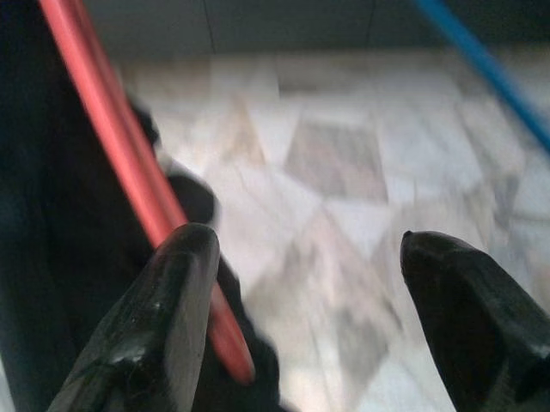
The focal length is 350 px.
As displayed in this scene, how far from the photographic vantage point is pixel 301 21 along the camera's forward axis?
0.827 meters

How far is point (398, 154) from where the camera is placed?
0.987 meters

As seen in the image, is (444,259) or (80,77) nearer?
(444,259)

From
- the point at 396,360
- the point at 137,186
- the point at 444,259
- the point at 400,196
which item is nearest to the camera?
the point at 444,259

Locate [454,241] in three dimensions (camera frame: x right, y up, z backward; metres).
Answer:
(0.042, -0.008, -0.082)

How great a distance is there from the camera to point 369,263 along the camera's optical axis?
2.763 ft

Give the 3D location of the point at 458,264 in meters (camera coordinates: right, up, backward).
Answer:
(0.037, -0.012, -0.072)

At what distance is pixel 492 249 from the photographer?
85.0 cm

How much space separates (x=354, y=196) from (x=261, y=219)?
253 millimetres

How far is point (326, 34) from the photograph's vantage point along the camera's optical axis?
85.6cm

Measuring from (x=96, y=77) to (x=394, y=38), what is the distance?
2.935ft

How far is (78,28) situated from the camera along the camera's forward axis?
0.427 ft

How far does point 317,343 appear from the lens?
0.759 metres

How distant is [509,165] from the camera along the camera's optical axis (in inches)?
37.73

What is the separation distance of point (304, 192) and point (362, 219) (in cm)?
16.6

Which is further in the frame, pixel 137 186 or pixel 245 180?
pixel 245 180

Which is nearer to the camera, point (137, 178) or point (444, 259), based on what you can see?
point (444, 259)

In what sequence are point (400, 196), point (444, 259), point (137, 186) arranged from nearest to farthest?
point (444, 259) → point (137, 186) → point (400, 196)

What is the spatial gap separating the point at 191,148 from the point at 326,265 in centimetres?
51.6

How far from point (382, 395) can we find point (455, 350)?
743 mm

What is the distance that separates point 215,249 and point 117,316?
37 millimetres

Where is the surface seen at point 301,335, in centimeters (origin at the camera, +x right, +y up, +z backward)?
(5.0, -28.4, -76.8)

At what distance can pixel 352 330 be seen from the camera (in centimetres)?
76.9
